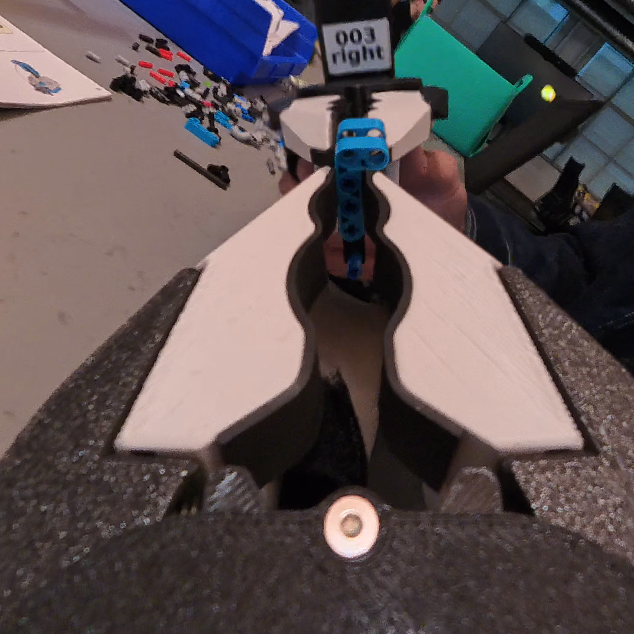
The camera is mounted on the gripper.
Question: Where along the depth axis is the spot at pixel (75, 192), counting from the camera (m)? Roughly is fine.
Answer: roughly 0.27 m

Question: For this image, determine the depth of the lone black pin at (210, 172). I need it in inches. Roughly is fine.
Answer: roughly 15 in

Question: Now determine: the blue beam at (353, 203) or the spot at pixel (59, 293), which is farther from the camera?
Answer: the spot at pixel (59, 293)

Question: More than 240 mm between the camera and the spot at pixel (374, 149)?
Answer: no

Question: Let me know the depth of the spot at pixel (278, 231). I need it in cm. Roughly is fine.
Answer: roughly 10 cm

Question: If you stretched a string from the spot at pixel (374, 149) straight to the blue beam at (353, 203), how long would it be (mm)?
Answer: roughly 17 mm

